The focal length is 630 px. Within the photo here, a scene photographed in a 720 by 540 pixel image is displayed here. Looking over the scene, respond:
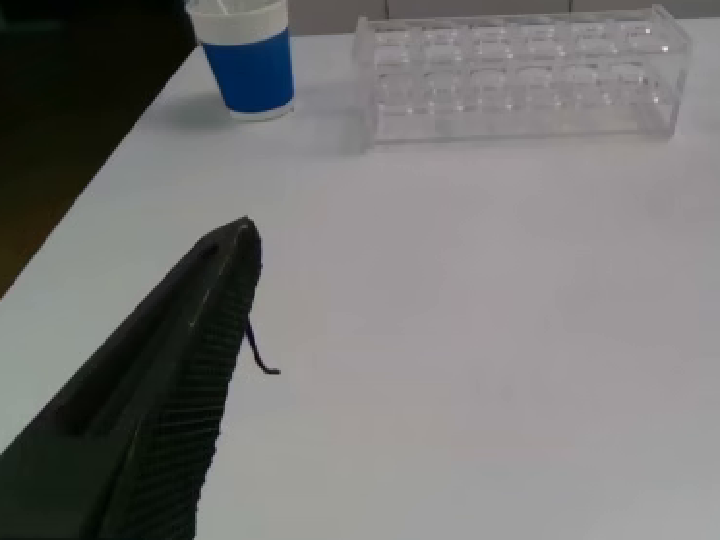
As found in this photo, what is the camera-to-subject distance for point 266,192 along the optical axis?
0.45m

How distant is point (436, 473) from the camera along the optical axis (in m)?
0.27

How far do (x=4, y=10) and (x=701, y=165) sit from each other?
11.522ft

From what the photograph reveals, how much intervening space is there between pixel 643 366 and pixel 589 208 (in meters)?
0.13

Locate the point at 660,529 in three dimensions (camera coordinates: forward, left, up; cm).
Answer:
(23.6, -12.0, -10.4)

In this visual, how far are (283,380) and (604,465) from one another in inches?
6.25

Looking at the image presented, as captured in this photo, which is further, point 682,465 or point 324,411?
point 324,411

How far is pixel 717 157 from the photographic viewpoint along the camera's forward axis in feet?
1.37

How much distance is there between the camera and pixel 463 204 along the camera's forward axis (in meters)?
0.41

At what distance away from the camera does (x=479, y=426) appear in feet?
0.93

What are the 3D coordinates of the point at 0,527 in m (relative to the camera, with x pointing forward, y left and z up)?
(0.066, 0.035, -0.025)

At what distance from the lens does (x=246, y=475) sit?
285 mm

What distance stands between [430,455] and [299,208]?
211mm

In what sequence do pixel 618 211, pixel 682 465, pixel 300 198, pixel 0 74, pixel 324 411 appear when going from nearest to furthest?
1. pixel 682 465
2. pixel 324 411
3. pixel 618 211
4. pixel 300 198
5. pixel 0 74

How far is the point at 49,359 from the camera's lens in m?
0.35

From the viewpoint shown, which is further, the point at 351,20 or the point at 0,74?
the point at 0,74

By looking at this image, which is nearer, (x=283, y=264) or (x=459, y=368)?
(x=459, y=368)

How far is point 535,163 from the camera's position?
0.44 meters

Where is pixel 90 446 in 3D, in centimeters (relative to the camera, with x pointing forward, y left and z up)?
(7.4, 3.0, -2.0)

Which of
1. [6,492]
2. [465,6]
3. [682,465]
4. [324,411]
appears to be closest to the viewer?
[6,492]

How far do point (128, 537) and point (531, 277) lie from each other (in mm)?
308

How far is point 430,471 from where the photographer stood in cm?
27.1

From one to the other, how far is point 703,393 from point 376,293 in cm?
17.8
